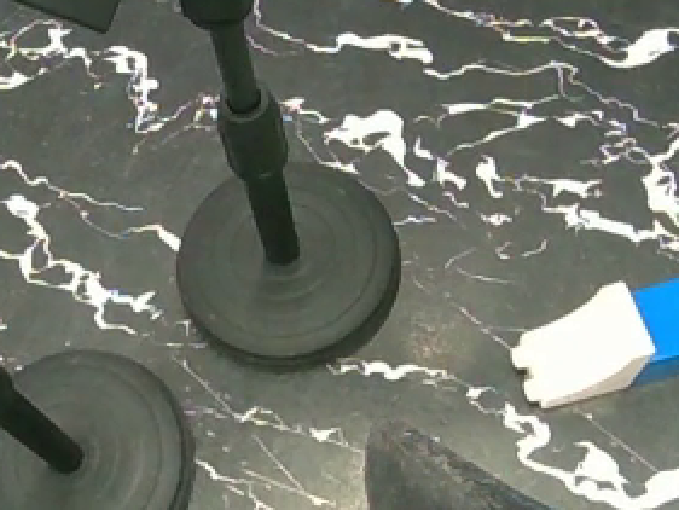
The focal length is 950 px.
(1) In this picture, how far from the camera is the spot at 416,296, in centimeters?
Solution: 47.3
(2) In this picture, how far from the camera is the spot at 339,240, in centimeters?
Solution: 48.0
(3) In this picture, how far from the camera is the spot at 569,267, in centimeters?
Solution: 47.4
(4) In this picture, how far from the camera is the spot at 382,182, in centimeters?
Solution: 50.0
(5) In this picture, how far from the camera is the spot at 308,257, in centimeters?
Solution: 47.6
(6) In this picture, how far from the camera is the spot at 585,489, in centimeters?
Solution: 43.0
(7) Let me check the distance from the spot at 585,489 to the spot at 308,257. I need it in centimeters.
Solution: 16.4
